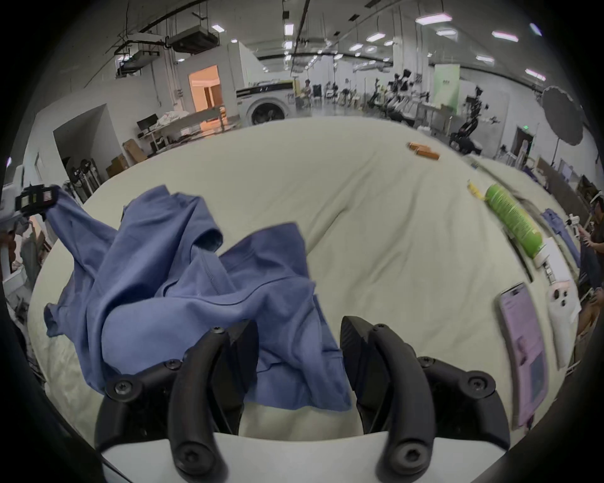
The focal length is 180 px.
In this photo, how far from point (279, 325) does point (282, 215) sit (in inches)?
5.57

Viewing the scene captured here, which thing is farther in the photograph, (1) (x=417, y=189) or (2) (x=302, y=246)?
(1) (x=417, y=189)

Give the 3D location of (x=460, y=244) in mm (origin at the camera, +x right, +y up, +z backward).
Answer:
(191, -3, -161)

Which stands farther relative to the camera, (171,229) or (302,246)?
(171,229)

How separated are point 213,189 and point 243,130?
0.561 m

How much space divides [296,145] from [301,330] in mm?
425

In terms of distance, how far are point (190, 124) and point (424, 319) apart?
225.5 centimetres

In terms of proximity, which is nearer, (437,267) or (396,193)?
(437,267)

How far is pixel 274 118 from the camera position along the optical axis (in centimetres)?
169.4

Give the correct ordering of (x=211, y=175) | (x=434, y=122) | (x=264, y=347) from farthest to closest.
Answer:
(x=434, y=122), (x=211, y=175), (x=264, y=347)

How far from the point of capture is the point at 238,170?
328 millimetres

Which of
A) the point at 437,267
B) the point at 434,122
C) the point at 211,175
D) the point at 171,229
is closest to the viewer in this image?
the point at 437,267

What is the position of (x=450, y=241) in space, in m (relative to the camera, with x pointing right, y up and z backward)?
(0.176, 0.000, -0.165)

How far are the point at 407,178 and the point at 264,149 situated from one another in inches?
13.20

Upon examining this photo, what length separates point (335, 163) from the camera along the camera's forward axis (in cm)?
31.0

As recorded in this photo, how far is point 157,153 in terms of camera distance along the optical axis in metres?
3.780

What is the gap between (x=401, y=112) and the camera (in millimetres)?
3148

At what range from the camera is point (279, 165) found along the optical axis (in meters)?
0.323

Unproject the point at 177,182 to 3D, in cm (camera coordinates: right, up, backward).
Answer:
(-29.7, 14.1, -34.2)

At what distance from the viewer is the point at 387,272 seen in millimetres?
149

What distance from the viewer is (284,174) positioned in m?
0.293

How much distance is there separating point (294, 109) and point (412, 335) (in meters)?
1.975

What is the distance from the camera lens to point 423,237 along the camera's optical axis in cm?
17.3
